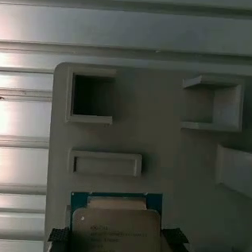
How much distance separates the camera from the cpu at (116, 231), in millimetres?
The depth is 147 mm.
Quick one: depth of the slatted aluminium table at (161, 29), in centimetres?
Maybe 26.7 cm.
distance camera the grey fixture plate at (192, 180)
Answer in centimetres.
The camera is 27.0 cm from the grey fixture plate at (192, 180).
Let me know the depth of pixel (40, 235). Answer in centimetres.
Roughly 26.3 cm.
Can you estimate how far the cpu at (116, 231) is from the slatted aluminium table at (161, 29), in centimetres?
approx 18.0 cm
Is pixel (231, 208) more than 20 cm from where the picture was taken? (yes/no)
yes
